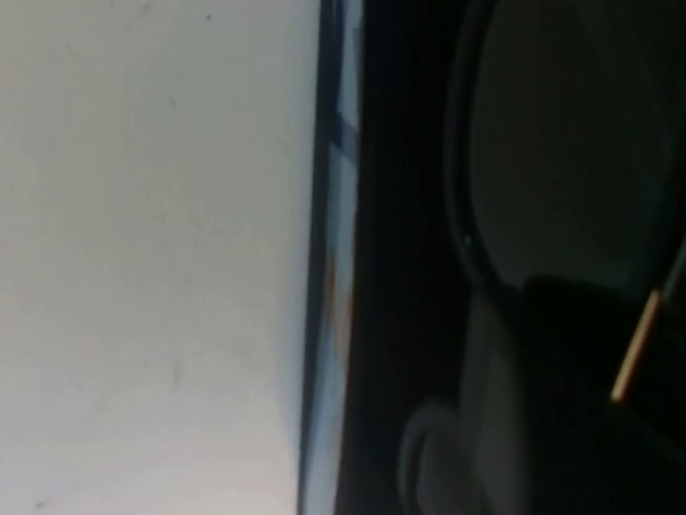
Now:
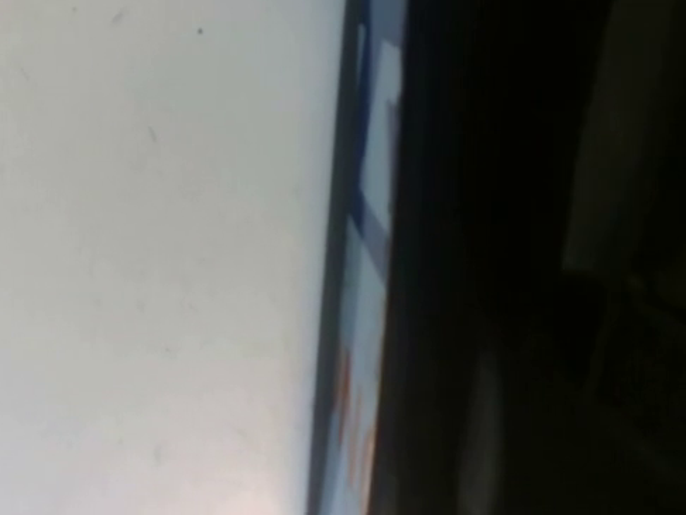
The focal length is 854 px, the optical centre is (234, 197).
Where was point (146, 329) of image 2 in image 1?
[167, 260]
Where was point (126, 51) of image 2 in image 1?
[152, 36]
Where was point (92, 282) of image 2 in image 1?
[124, 221]
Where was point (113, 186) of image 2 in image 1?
[141, 143]
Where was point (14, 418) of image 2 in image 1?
[61, 336]
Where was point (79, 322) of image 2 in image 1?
[114, 254]
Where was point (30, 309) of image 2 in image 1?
[75, 244]
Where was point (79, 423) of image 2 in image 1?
[113, 340]
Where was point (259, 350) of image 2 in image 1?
[257, 276]
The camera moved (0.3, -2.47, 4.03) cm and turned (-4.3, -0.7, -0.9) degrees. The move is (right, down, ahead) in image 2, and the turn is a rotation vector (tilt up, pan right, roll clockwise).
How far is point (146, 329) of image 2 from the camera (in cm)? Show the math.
Match in image 1: (167, 260)
Lens distortion: small
Without the rotation = (167, 260) rotated by (4.3, 0.7, 0.9) degrees = (177, 195)
Shift in y = 195 - 329 = -134 px
Pixels from centre = 195 - 197 = -2 px
Depth = (focal length * move down - pixels from centre * move ahead) / shift = (854 * (-2.47) - (-2) * 4.03) / (-134) = (-2109.38 - (-8.06)) / (-134) = -2101.32 / (-134) = 15.7 cm
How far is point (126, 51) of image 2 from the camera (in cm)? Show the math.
Match in image 1: (152, 36)
Lens distortion: small
Without the rotation = (152, 36) rotated by (4.3, 0.7, 0.9) degrees = (164, -32)
Shift in y = -32 - 51 = -83 px
Pixels from centre = -32 - 197 = -229 px
Depth = (focal length * move down - pixels from centre * move ahead) / shift = (854 * (-2.47) - (-229) * 4.03) / (-83) = (-2109.38 - (-922.87)) / (-83) = -1186.51 / (-83) = 14.3 cm
